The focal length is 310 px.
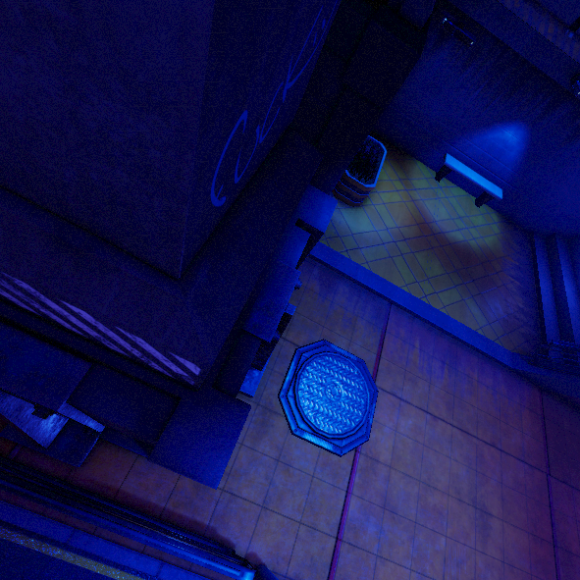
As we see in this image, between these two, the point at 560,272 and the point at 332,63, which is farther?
the point at 560,272

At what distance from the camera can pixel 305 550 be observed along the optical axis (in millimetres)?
4929

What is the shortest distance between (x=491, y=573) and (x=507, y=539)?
807 millimetres

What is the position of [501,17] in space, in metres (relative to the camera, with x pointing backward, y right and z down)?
(-7.93, 5.35, -6.87)

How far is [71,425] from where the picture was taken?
4530 mm

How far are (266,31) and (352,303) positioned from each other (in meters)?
6.68

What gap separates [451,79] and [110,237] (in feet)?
36.7

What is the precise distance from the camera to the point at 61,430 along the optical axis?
4468mm

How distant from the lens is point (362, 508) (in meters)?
5.50

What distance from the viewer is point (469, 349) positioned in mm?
8193

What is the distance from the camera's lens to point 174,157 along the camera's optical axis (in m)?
1.13

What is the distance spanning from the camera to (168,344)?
2.09 metres

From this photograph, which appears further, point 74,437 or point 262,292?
point 74,437

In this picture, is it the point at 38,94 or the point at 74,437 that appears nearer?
the point at 38,94

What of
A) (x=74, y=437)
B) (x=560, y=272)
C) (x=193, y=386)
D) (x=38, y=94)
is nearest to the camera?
(x=38, y=94)

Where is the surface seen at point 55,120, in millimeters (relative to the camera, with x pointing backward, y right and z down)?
(-1196, -869, -629)

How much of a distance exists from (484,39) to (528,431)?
10263 millimetres

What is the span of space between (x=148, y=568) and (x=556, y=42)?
13.8m

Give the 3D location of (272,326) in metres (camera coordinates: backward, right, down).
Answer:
(-3.62, -0.20, 0.42)

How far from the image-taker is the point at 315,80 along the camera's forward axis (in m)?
4.89

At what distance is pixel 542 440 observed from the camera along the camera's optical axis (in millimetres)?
7682

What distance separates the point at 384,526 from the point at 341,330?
145 inches

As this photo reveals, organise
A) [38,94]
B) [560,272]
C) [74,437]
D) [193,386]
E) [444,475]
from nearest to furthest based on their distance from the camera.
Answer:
1. [38,94]
2. [193,386]
3. [74,437]
4. [444,475]
5. [560,272]
